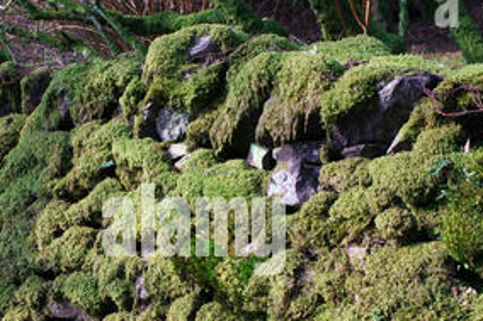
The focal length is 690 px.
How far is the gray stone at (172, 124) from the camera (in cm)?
335.4
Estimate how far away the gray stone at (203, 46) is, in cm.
328.1
